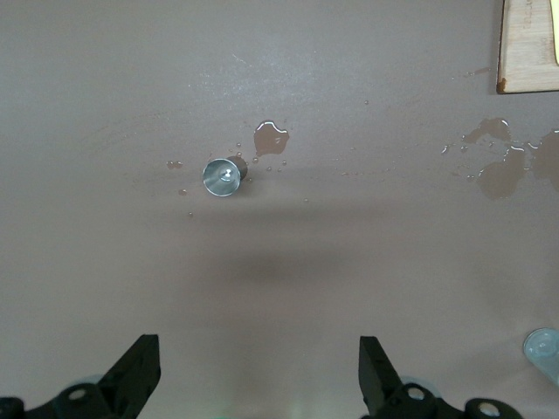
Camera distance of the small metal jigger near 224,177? Estimated at 523 mm.
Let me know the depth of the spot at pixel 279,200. About 555 mm from the camera.
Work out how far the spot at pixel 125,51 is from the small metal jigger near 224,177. Estimated: 239 mm.
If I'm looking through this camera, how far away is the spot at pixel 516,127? About 523 mm.
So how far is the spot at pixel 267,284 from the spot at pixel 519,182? 446 mm
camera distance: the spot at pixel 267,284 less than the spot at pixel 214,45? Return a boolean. False
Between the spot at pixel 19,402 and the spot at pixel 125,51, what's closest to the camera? Closer: the spot at pixel 19,402
